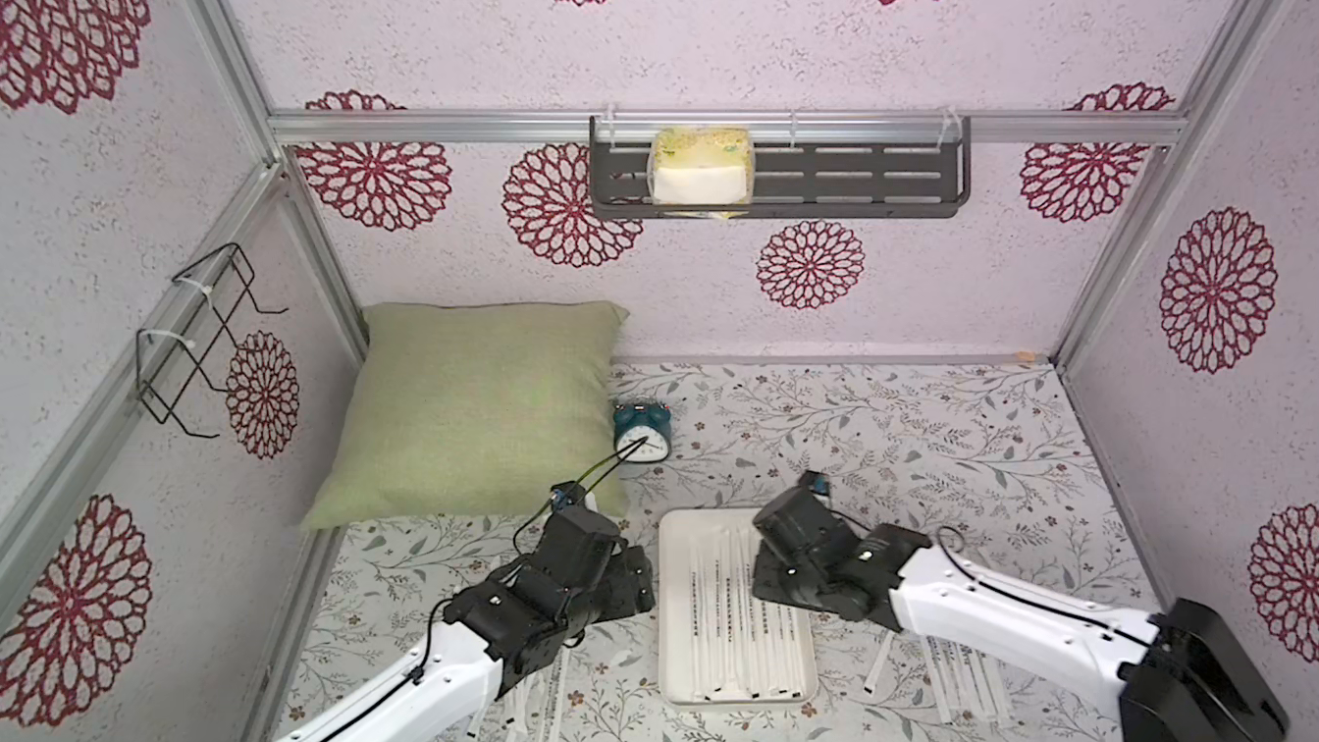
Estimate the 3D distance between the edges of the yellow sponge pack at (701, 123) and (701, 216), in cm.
11.9
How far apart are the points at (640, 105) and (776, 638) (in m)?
0.704
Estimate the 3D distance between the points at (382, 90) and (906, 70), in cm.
66.5
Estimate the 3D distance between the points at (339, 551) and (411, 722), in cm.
60.6
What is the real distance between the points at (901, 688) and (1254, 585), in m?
0.439
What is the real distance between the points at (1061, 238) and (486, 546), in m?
0.976
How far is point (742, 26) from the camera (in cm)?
87.5
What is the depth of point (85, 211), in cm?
68.3
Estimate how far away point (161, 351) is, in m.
0.739
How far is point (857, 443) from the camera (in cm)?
113.1
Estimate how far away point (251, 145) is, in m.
0.941
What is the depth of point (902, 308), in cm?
122.9
